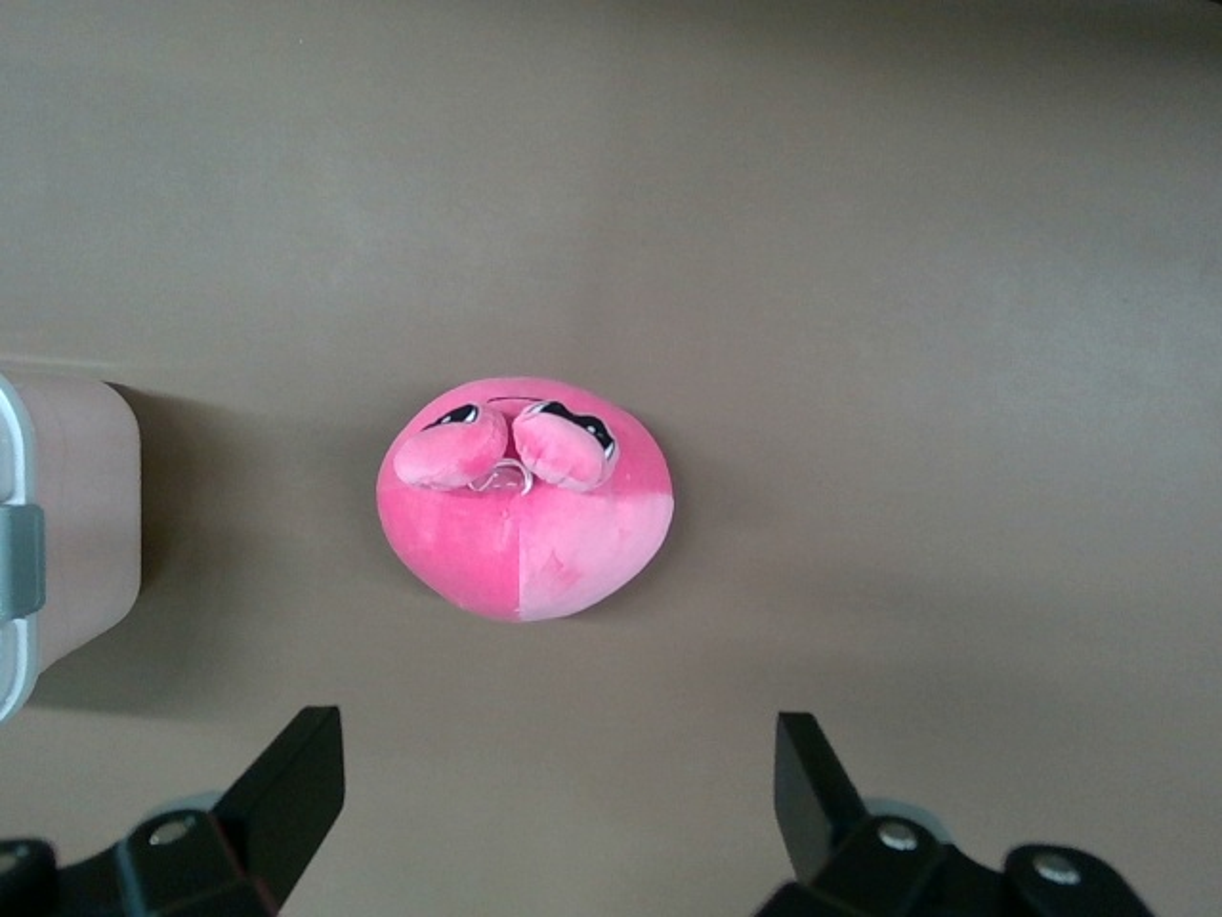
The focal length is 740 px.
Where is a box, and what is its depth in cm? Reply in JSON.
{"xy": [79, 497], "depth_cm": 47.0}
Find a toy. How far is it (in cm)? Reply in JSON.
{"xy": [529, 520], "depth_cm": 41.7}
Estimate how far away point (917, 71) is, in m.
0.51
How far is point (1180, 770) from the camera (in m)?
0.56
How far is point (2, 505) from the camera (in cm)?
40.5
